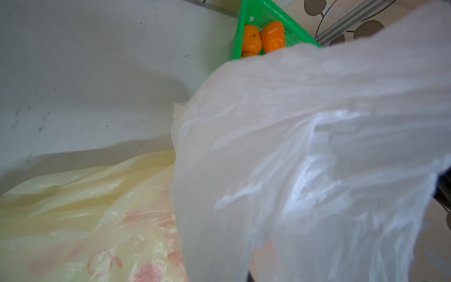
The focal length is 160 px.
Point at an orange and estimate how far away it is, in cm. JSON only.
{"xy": [273, 31], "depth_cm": 38.4}
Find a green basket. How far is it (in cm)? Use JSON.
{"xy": [259, 12], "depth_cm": 37.6}
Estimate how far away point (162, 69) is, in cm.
32.0
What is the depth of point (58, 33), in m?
0.246
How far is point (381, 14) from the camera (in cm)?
52.2
